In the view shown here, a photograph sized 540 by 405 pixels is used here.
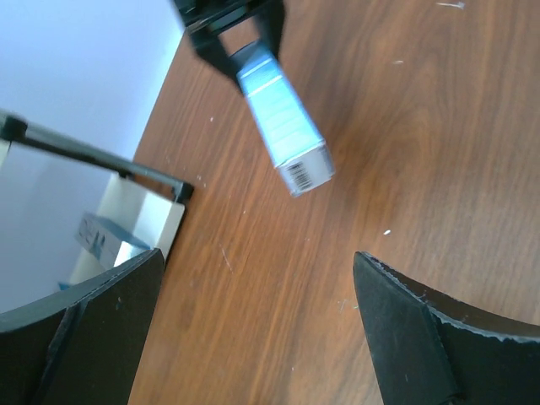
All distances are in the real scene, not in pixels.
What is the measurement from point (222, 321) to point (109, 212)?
338mm

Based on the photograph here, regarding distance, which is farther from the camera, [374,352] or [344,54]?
[344,54]

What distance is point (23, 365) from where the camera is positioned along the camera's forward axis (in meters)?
0.07

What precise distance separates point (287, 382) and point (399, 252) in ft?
0.50

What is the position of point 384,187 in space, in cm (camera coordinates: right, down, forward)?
(9.3, -1.5, 28.2)

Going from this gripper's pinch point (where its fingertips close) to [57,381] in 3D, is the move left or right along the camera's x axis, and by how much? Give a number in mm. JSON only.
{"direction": "left", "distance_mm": 43}

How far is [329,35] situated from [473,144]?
0.22 meters

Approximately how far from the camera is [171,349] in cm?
40.5

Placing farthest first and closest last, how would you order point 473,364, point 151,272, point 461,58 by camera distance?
point 461,58
point 151,272
point 473,364

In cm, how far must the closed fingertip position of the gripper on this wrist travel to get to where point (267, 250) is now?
20.2

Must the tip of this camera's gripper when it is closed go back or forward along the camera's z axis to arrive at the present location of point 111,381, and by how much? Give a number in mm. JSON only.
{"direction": "back", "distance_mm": 46}

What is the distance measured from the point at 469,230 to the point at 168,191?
0.42 meters

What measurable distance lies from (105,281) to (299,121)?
16.0 centimetres

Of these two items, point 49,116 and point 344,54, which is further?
point 49,116

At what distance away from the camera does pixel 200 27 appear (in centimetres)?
24.2

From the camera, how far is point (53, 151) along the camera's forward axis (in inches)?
14.96

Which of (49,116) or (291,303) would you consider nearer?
(291,303)

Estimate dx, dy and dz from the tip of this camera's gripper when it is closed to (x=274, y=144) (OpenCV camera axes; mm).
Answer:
(8, -65, 73)

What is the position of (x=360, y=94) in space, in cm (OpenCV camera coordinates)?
(8.5, -11.1, 32.6)

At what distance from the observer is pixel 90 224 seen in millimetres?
514

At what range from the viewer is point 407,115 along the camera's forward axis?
28.7cm

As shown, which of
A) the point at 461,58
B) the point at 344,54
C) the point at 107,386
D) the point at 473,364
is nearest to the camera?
the point at 473,364

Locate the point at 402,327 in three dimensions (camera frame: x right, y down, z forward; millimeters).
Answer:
(36, 35, 93)

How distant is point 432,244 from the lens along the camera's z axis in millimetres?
244

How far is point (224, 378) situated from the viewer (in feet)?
1.11

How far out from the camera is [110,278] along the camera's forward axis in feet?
0.35

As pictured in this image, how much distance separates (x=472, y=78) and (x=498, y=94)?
2.7cm
